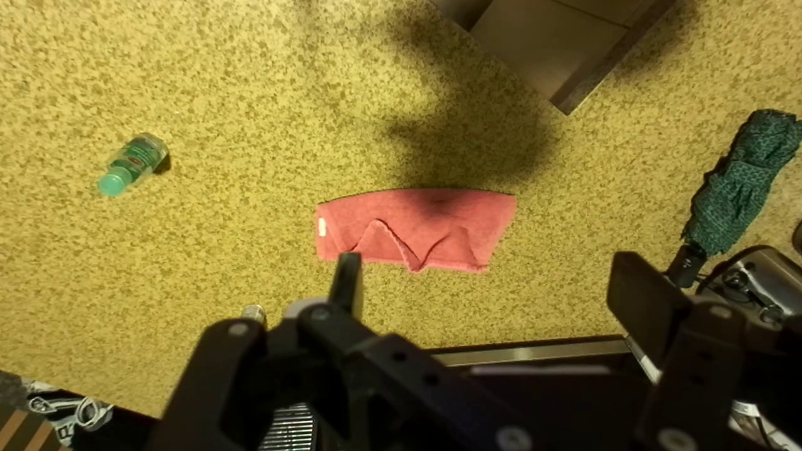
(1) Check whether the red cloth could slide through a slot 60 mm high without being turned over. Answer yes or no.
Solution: Yes
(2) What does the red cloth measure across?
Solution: Roughly 123 mm
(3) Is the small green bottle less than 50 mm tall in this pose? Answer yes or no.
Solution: No
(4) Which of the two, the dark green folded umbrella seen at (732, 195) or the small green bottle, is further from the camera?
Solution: The dark green folded umbrella
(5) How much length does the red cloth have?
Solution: Roughly 260 mm
